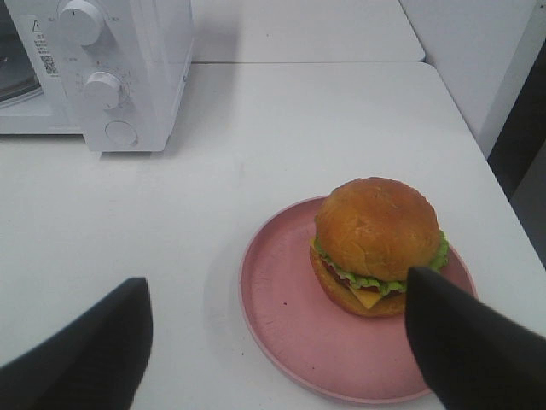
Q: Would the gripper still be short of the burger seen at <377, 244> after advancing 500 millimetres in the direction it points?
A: no
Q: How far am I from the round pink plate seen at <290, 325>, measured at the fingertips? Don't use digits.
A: two hundred seventy-four millimetres
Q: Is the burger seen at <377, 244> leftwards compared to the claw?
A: no
